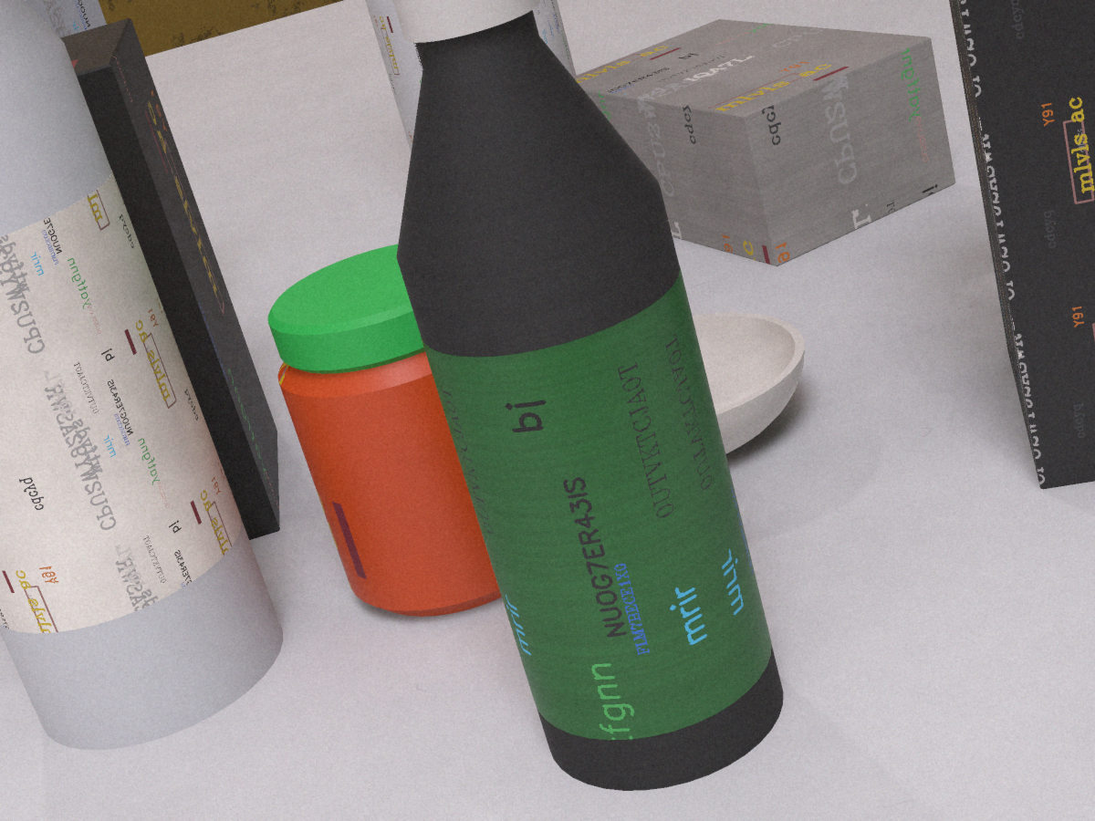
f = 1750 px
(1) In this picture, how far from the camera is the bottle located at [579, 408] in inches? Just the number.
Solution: 14.8
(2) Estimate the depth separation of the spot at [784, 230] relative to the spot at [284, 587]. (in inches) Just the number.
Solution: 5.6
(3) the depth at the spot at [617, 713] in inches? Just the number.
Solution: 16.1
